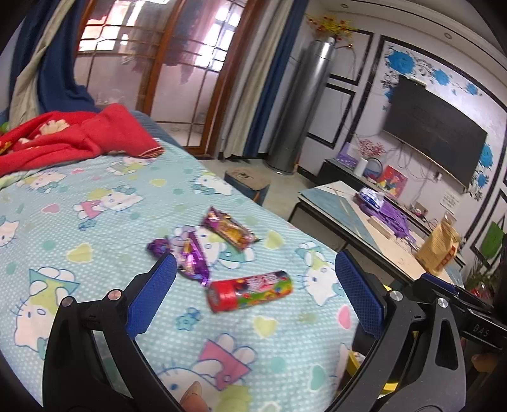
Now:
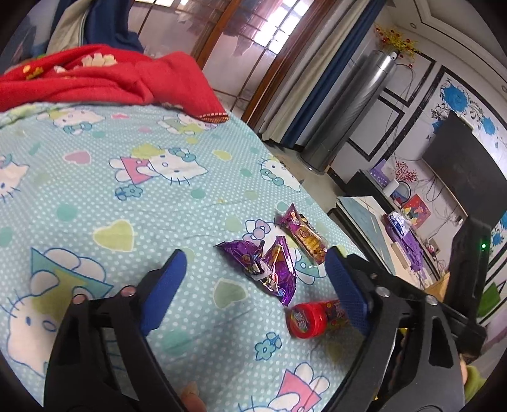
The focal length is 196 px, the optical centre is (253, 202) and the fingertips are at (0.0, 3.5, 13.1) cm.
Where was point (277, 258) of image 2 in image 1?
[189, 250]
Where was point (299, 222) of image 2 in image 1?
[220, 219]
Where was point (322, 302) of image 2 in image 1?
[234, 279]
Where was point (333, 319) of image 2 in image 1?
[245, 293]
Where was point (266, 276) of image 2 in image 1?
[181, 264]
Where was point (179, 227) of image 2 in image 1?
[121, 241]
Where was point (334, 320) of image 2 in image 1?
[246, 294]
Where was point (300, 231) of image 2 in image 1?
[220, 226]
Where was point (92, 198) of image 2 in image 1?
[64, 233]
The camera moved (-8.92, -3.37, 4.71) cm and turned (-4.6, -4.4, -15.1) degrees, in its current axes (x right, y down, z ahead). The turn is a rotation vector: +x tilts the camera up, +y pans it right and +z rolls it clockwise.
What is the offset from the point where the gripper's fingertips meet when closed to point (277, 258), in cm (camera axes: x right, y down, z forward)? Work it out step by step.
Match in image 1: (189, 250)
Lens distortion: too large to triangulate
Depth by eye ≈ 17.3 cm
Right of the camera ≈ 2.2 cm
Down from the camera ≈ 5.2 cm
From the fingertips = (right, down, depth) - fingertips = (2.2, 5.2, 17.3) - (0.0, 3.5, 13.1) = (2.2, 1.7, 4.2) cm
Would closing now pinch that exact spot? no
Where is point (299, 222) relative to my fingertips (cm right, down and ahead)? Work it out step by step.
Match in image 1: (220, 219)
Lens distortion: small
Without the rotation = (220, 219) rotated by (4.6, 4.4, 15.1) degrees = (234, 196)
Parallax in x = 234 - 299 = -65 px
Pixels from centre = 234 - 253 = -19 px
Depth = (focal length × move right - pixels from centre × move ahead) / parallax = (196 × (-8.92) - (-19) × 4.71) / (-65) = (-1748.32 - (-89.49)) / (-65) = -1658.83 / (-65) = 25.5 cm
Right of the camera ≈ 6.2 cm
Down from the camera ≈ 2.7 cm
From the fingertips = (right, down, depth) - fingertips = (6.2, 2.7, 25.5) - (0.0, 3.5, 13.1) = (6.2, -0.8, 12.4) cm
Would closing now pinch that exact spot? no
